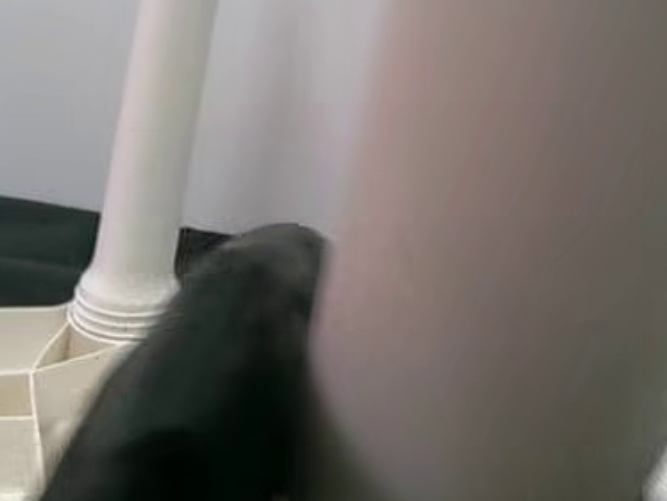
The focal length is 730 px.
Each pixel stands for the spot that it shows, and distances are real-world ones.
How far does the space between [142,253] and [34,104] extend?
0.211 meters

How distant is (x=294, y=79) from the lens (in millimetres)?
517

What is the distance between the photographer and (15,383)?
0.356 meters

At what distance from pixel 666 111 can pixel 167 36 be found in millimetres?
301

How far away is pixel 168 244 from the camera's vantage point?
362 mm

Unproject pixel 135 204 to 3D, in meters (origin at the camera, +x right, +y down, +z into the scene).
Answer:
(-0.093, -0.022, 0.350)

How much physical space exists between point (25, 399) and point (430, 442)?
13.22 inches

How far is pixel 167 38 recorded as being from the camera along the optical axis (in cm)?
32.4

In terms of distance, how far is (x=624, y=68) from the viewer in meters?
0.052

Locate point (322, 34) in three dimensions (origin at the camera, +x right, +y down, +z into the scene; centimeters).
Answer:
(-0.8, -15.5, 50.7)

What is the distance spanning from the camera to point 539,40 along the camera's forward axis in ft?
0.175

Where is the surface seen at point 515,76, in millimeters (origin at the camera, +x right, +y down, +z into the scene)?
(14, -14, 55)

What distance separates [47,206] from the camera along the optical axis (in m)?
0.532

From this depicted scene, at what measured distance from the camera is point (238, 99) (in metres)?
0.521

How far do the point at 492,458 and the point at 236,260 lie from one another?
3.0cm

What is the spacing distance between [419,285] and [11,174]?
519 mm

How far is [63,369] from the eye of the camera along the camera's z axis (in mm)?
359

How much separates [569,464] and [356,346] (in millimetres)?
21
